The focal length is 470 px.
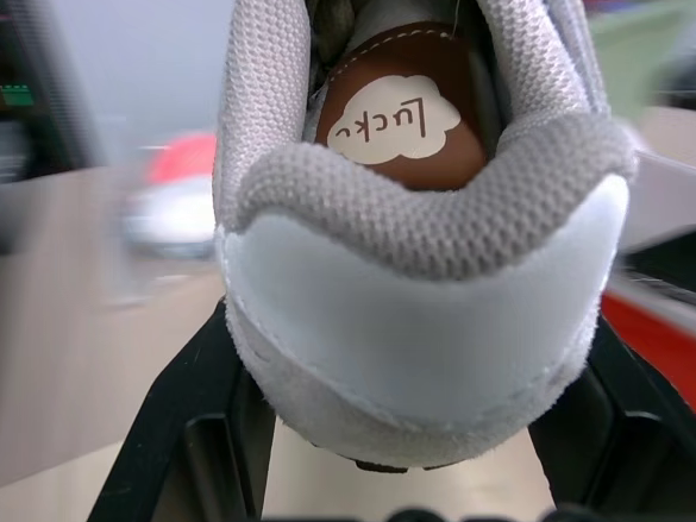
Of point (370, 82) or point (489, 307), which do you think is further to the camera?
point (370, 82)

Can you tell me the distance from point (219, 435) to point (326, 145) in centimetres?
5.1

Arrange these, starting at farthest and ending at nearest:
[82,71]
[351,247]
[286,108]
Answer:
[82,71] > [286,108] > [351,247]

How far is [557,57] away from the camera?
65mm

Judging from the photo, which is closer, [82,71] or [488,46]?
[488,46]

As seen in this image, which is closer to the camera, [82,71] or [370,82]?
[370,82]

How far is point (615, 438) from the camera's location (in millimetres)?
61

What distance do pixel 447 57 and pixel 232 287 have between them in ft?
0.169

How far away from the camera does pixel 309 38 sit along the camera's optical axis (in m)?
0.080

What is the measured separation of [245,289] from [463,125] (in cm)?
4.4

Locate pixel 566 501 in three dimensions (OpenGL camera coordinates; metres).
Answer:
(0.034, -0.037, -0.071)

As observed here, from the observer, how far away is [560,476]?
73 millimetres

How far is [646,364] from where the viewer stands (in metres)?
0.067

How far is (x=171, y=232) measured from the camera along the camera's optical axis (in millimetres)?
344

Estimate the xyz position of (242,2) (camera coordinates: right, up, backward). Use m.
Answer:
(-0.017, 0.041, -0.075)

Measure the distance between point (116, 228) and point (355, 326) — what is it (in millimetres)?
373

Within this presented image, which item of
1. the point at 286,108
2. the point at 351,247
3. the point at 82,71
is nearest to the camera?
the point at 351,247

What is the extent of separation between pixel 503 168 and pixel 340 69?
45 mm

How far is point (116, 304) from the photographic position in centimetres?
32.6

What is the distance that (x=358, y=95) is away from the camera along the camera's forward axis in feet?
0.277

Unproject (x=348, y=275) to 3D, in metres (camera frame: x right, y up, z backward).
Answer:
(0.000, -0.002, -0.054)

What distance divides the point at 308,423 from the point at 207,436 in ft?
0.044

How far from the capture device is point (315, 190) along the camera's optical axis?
0.176 ft
